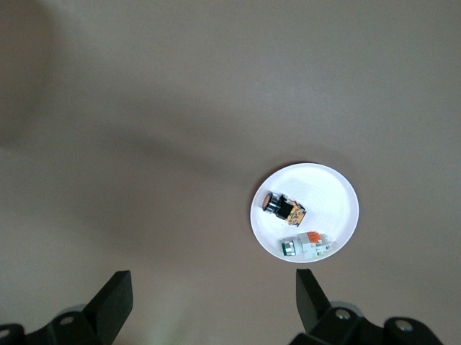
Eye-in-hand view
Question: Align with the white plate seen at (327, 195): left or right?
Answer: I'd say right.

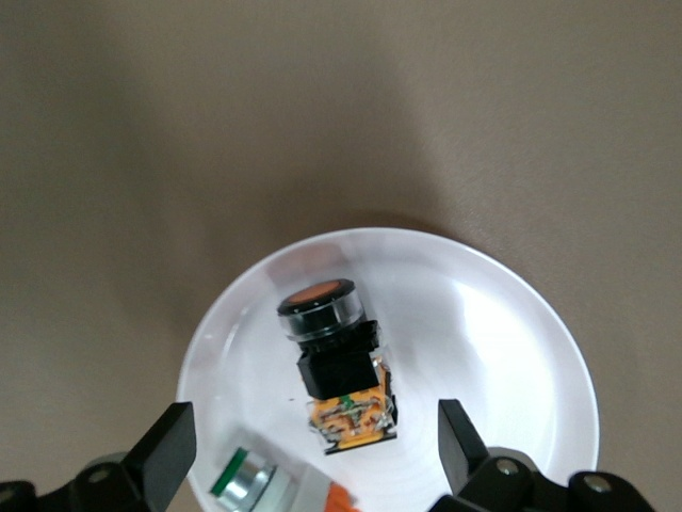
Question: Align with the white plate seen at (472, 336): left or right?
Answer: I'd say right.

